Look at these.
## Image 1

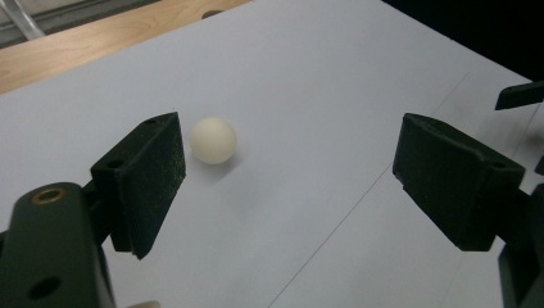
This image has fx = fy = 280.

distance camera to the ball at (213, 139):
22.3 centimeters
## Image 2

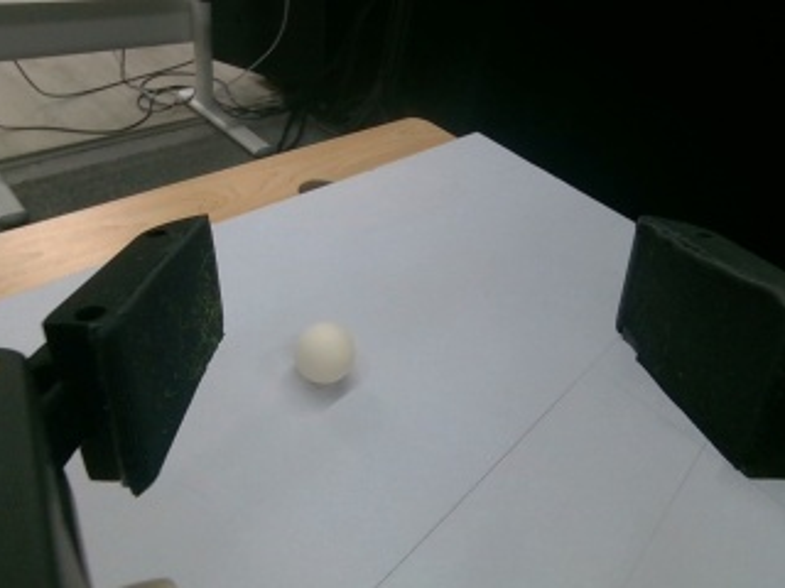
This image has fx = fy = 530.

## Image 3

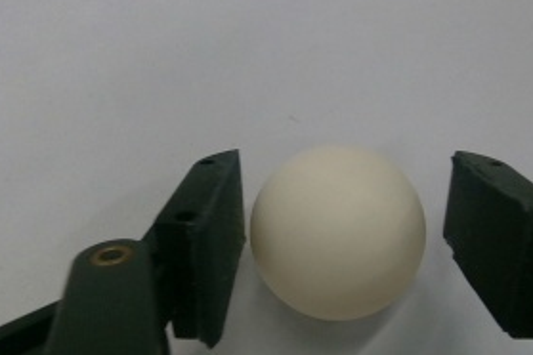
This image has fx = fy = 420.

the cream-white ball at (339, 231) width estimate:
3.5 centimeters
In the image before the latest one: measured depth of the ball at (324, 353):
33.3 centimeters
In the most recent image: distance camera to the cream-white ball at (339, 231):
8.1 centimeters
